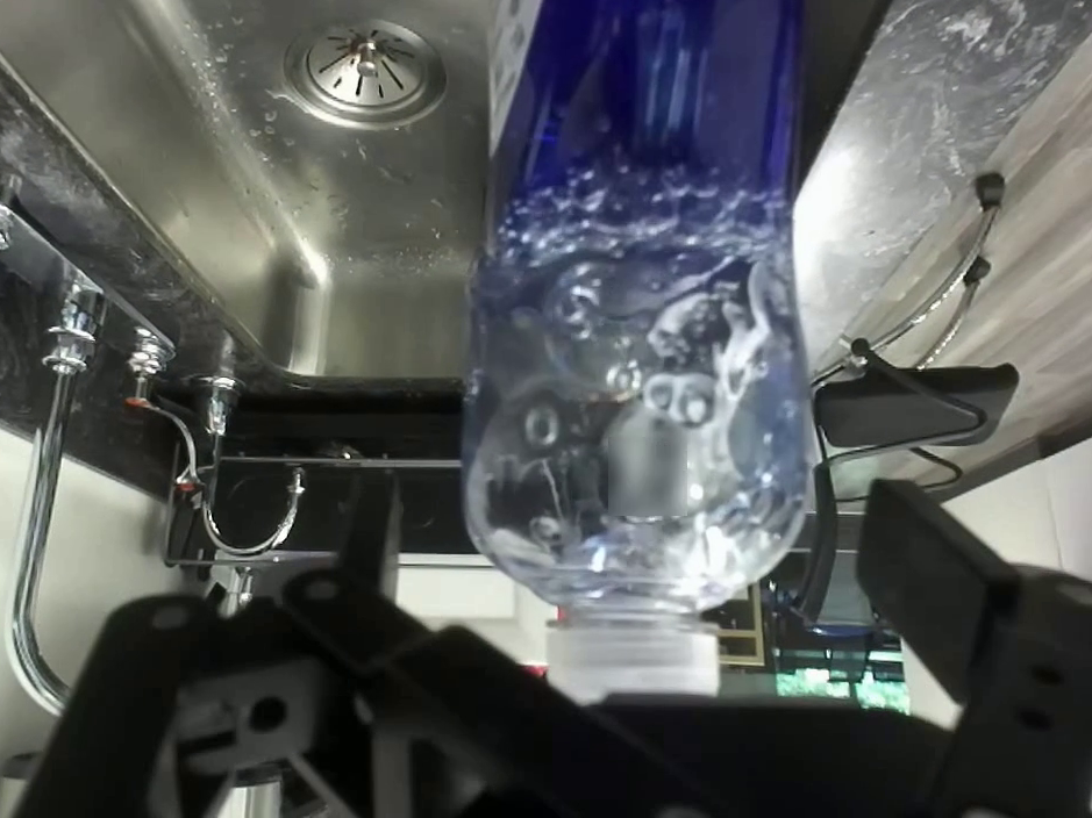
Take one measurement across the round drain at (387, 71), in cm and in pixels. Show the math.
True size ~ 11.0 cm
Endpoints: (296, 89), (440, 62)
Size in the image = sqrt((440 - 296)**2 + (89 - 62)**2) = 147 px
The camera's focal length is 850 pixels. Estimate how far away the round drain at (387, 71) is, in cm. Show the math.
Depth = focal length * true size / size in the image = 850 * 11.0 / 147 = 63.6 cm
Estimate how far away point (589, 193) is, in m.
0.157
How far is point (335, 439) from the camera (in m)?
0.836
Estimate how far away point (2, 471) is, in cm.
61.5
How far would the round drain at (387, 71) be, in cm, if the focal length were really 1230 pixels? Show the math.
Depth = focal length * true size / size in the image = 1230 * 11.0 / 147 = 92.0 cm
